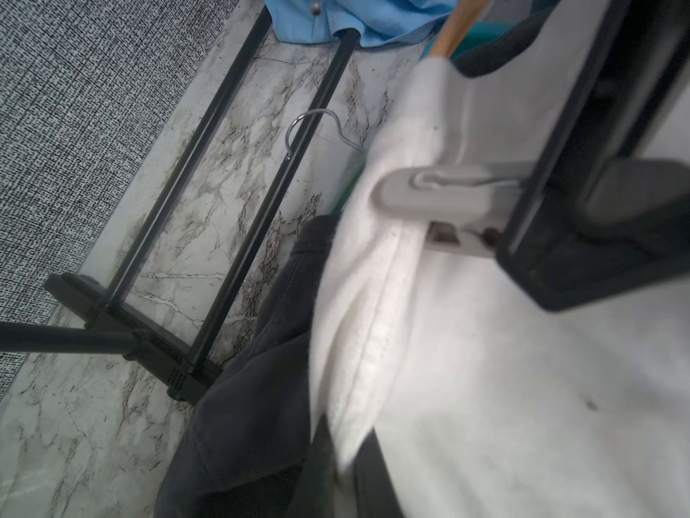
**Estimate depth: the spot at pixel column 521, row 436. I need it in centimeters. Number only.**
11

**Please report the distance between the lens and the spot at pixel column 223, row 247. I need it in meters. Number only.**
0.36

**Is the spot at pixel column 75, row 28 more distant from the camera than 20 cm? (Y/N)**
Y

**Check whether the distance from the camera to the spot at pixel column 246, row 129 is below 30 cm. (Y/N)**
N

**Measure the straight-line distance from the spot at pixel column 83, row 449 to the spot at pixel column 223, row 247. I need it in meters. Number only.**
0.27

